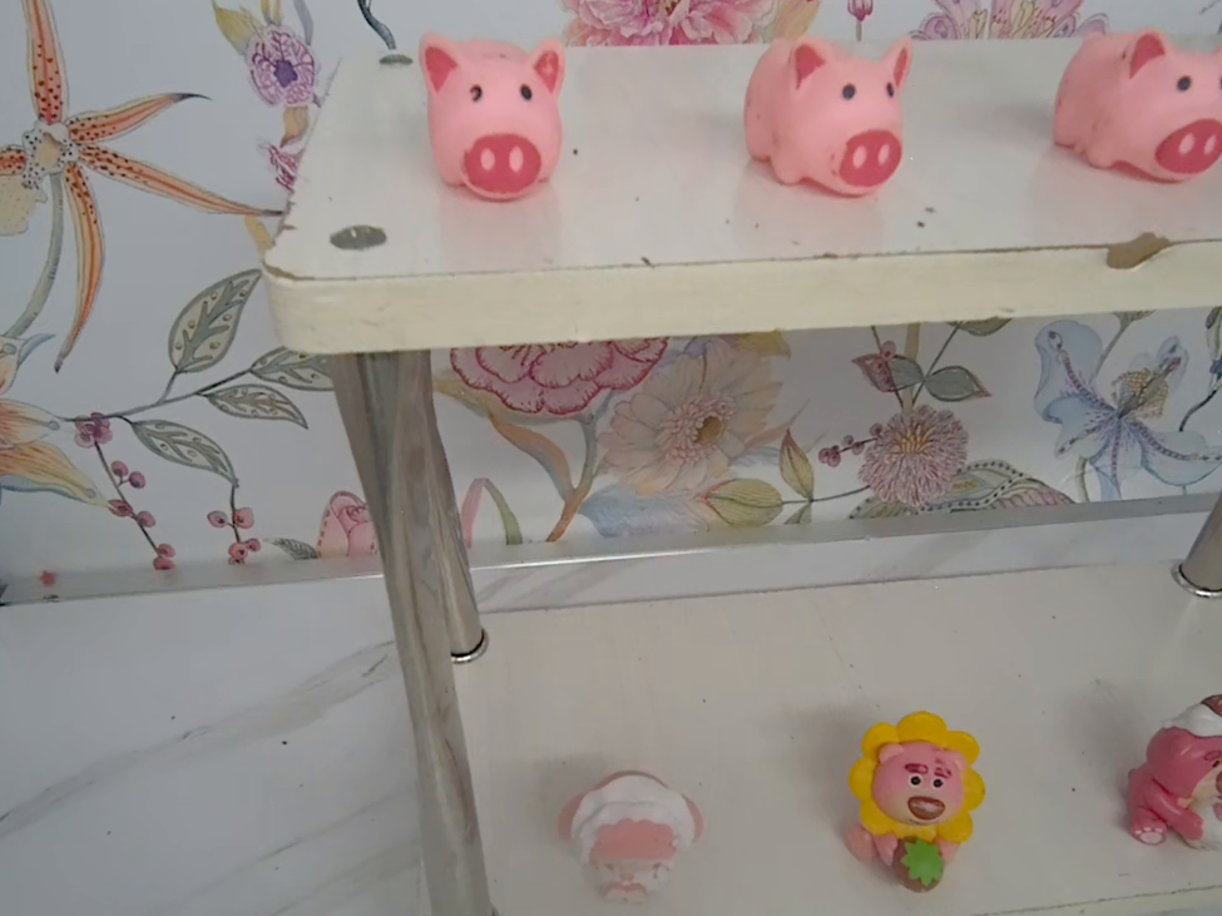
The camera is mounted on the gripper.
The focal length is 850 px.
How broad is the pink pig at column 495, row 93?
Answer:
3.0 cm.
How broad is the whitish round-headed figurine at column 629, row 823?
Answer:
4.9 cm.
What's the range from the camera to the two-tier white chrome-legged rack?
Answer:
45.6 cm.
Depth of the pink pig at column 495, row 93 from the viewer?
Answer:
18.6 cm.
